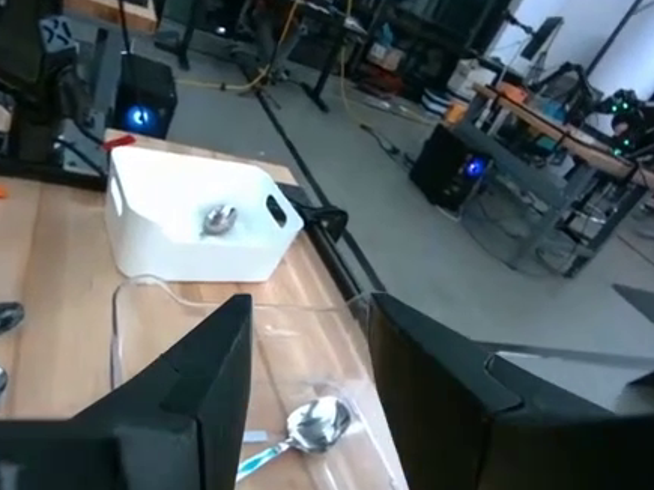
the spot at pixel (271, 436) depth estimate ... 40 cm
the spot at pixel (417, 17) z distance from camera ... 472 cm
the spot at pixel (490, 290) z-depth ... 290 cm
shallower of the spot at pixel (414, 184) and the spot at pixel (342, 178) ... The spot at pixel (342, 178)
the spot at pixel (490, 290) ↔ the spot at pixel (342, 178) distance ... 121 cm
